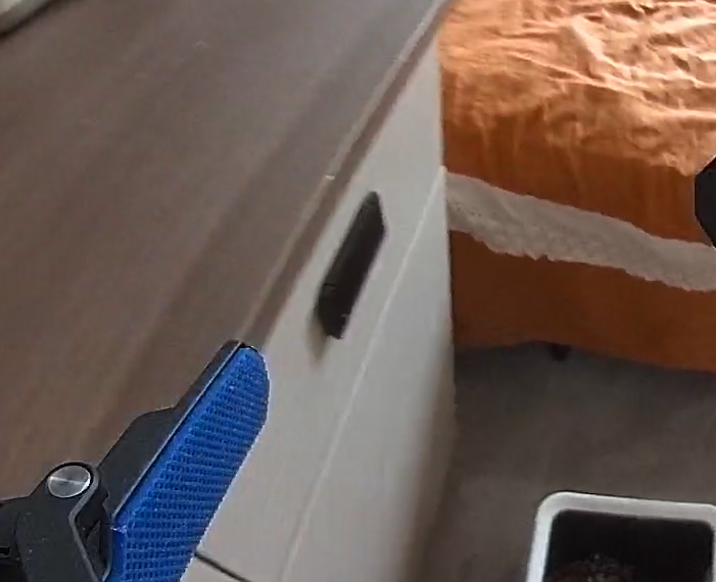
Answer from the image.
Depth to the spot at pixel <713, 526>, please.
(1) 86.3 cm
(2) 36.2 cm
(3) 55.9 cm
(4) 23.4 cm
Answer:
3
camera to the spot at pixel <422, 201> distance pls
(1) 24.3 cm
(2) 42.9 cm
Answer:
2
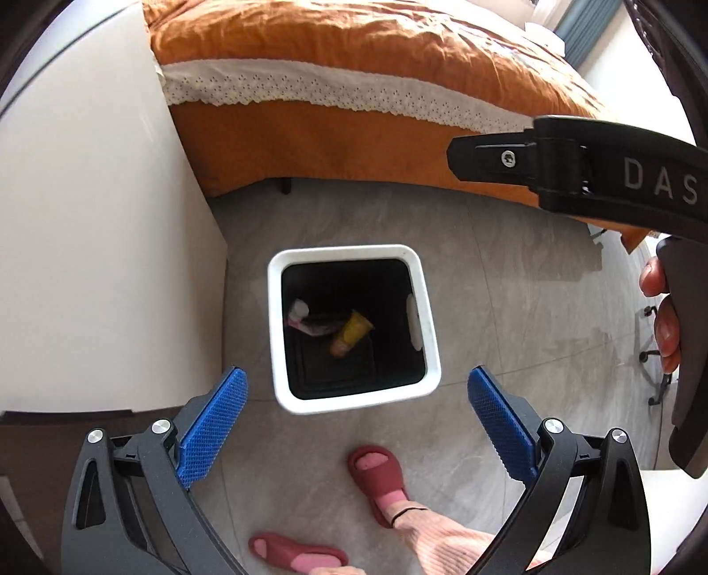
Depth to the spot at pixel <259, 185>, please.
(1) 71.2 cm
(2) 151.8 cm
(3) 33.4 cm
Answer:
1
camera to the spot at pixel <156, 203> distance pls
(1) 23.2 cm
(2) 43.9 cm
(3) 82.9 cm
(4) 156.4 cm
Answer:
1
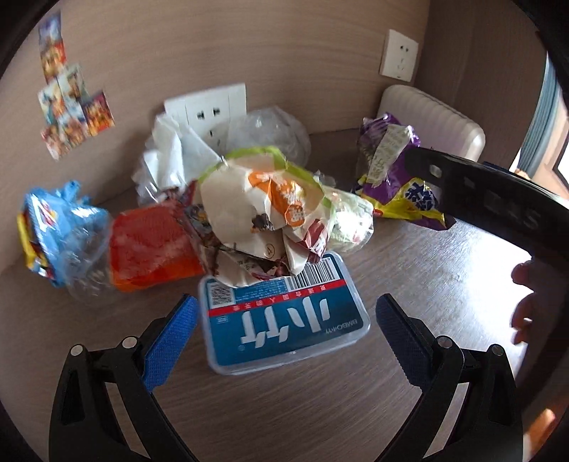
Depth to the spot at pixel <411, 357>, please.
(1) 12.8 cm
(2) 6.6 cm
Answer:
2
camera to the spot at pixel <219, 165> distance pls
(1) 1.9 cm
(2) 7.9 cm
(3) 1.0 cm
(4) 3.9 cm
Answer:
2
